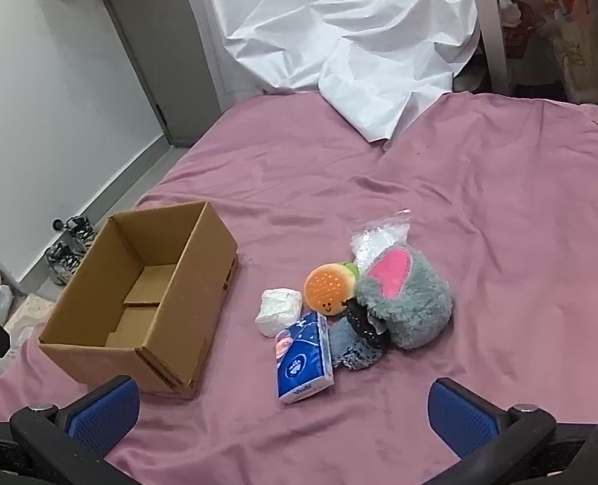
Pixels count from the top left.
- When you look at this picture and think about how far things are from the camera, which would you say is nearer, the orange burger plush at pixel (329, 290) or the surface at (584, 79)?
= orange burger plush at pixel (329, 290)
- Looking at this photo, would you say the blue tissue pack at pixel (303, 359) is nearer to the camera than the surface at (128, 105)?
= yes
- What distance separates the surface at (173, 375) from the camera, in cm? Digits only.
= 39.2
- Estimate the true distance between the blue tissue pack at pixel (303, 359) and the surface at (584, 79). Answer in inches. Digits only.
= 35.5
